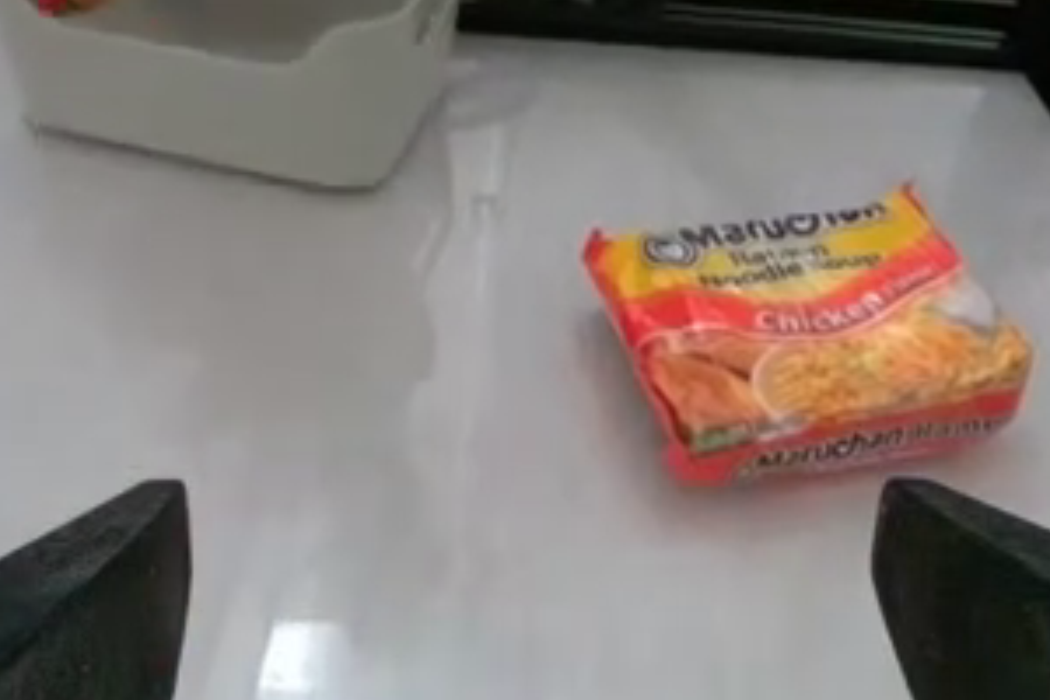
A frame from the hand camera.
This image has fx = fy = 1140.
Prompt: If a hook dragged the packet at (831, 358) horizontally until it lined up with the picture's centre, would it move right or left?
Response: left

Prompt: Is it false that the packet at (831, 358) sits right of the photo's centre?
Response: no

